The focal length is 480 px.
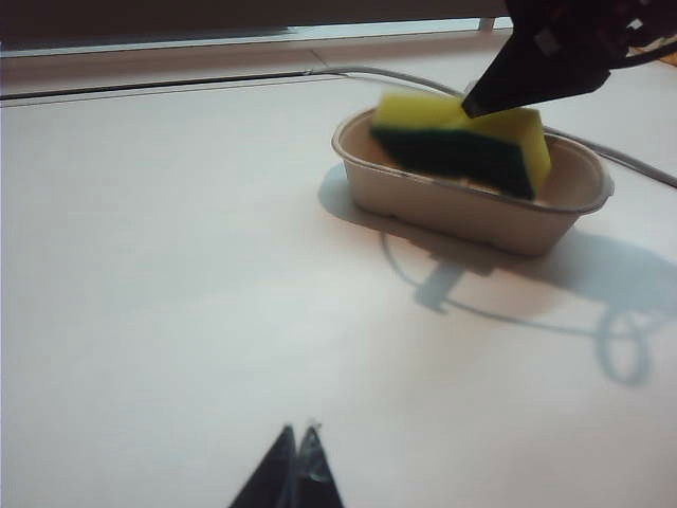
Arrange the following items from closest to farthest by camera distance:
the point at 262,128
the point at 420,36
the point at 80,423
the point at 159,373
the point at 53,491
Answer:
1. the point at 53,491
2. the point at 80,423
3. the point at 159,373
4. the point at 262,128
5. the point at 420,36

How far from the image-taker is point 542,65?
248 mm

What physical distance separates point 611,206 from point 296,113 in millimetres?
306

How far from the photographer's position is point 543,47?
242 millimetres

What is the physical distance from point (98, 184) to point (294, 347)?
0.743ft

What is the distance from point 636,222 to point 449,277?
173 millimetres

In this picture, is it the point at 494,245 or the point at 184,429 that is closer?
the point at 184,429

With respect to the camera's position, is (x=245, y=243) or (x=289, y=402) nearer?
(x=289, y=402)

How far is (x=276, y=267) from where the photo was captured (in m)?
0.310

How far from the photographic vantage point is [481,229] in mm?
321

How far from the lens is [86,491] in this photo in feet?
0.645

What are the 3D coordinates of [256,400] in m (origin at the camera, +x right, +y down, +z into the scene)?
(-0.044, 0.070, 0.233)

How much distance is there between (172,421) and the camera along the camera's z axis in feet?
0.730

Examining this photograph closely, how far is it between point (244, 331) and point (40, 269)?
0.459 ft

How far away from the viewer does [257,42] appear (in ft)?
2.209

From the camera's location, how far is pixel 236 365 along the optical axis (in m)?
0.249

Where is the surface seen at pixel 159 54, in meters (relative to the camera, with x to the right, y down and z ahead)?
(-0.241, -0.257, 0.618)

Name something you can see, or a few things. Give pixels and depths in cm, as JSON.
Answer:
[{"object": "box", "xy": [455, 206], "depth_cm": 31.5}]
